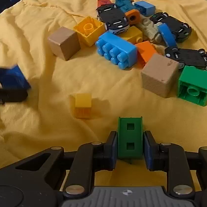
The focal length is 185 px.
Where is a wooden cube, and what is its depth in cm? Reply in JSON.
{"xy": [160, 74], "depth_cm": 17.5}
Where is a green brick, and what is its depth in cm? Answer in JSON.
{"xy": [195, 85], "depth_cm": 16.4}
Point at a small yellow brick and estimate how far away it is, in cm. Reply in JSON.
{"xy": [83, 105], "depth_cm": 17.1}
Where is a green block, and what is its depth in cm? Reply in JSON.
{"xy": [130, 137], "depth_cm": 13.2}
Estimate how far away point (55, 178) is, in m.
0.073
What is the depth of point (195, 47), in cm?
23.4
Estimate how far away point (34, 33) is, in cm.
26.0
